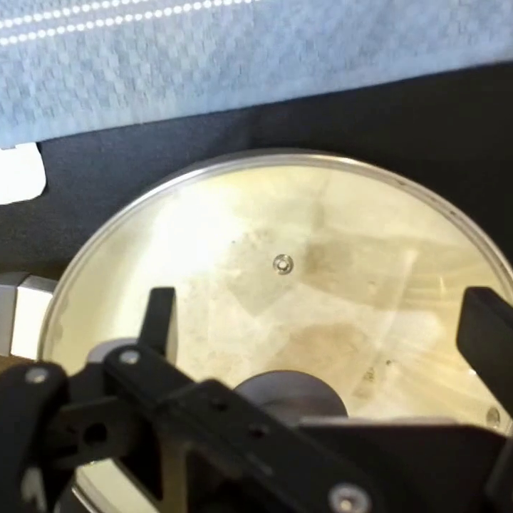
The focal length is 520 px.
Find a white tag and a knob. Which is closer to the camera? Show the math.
White tag: at (15, 172), depth ~ 32.1 cm
Knob: at (292, 390), depth ~ 24.9 cm
Comparison: 24.9 < 32.1
Answer: knob
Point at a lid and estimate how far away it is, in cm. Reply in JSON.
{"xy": [291, 214], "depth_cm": 32.6}
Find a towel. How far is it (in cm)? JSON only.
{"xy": [226, 72], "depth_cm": 29.8}
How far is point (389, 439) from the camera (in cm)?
9.2
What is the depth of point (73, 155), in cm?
31.7
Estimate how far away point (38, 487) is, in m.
0.087
